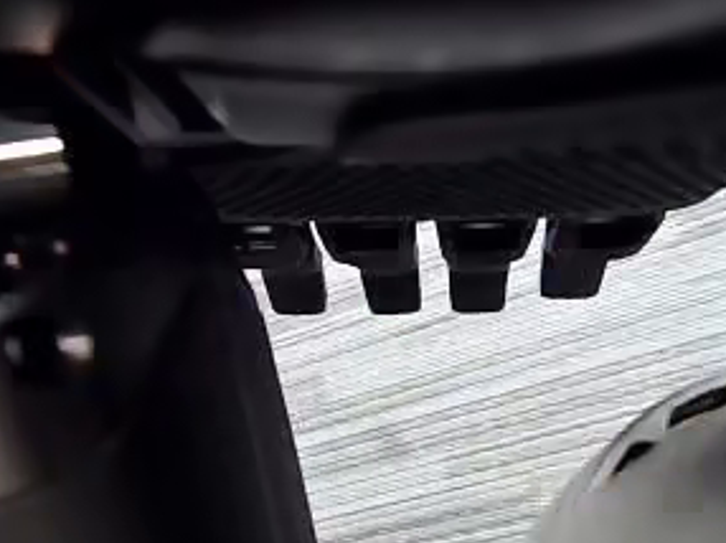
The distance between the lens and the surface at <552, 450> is fifty-eight centimetres.
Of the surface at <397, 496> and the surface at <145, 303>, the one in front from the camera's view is the surface at <145, 303>.
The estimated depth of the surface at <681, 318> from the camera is fifty-seven centimetres.
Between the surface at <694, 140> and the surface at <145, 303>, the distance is four centimetres.
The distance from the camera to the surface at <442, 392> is sixty-four centimetres.
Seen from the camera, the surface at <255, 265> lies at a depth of nine centimetres.
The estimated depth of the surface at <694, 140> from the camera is six centimetres.
